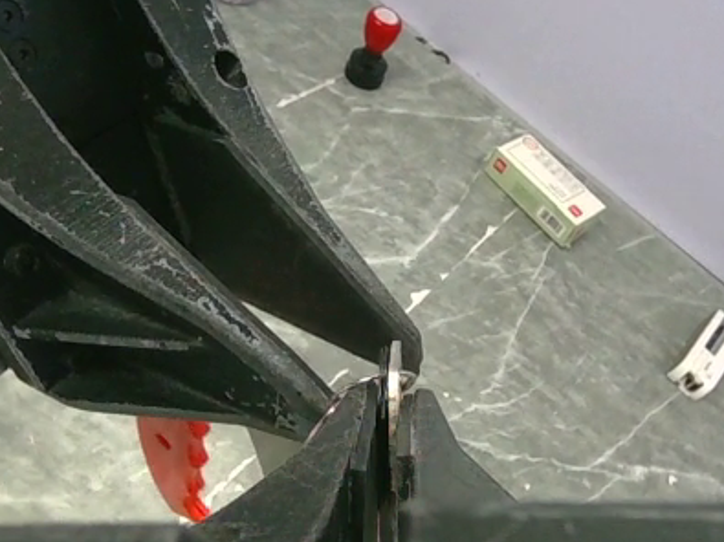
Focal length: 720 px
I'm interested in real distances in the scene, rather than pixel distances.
I'm wondering how far the spot at x=655, y=79 is from the spot at x=701, y=94. -> Roughly 2 inches in a straight line.
Does the spot at x=134, y=447 lie beyond 10 inches of the camera? -> yes
Pick the farther one: the spot at x=48, y=354 or the spot at x=701, y=94. -> The spot at x=701, y=94 is further.
